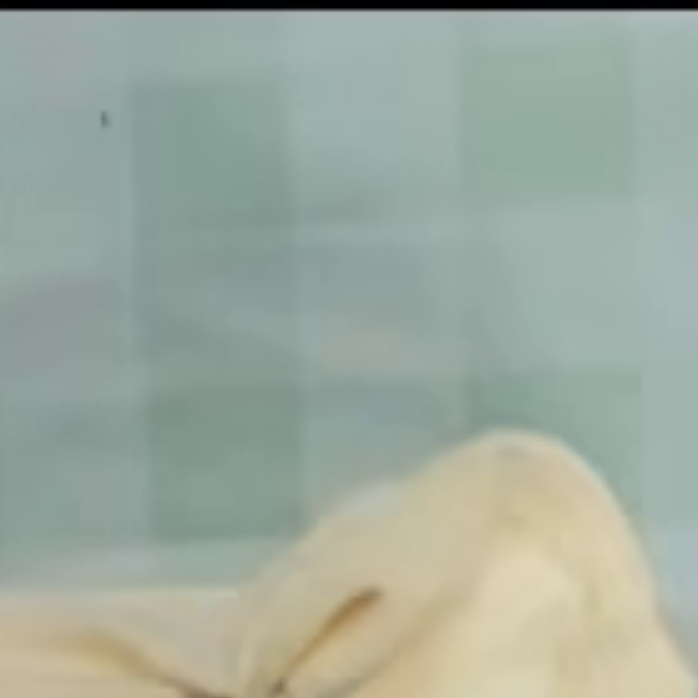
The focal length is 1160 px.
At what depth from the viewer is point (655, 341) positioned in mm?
279

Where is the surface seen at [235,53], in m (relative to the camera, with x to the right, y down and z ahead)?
(-0.028, -0.071, 0.292)

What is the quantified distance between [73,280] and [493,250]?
10.4cm

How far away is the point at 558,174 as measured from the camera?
0.28m

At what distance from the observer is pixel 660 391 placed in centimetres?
27.8

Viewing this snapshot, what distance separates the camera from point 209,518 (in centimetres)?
28.7

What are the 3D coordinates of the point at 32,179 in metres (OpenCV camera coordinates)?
(-0.080, -0.043, 0.295)

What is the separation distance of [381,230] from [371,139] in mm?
22

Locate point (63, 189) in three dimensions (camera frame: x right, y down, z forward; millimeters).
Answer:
(-72, -40, 295)

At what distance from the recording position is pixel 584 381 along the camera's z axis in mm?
280

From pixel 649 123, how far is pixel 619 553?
0.10 metres

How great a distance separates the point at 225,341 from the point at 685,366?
0.357 feet

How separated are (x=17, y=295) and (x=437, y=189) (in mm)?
108

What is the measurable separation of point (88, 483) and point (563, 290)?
126 mm

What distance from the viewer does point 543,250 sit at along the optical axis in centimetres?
28.3

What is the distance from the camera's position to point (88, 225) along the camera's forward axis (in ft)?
0.96

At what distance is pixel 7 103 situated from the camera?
29.7cm

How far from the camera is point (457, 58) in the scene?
0.29 metres
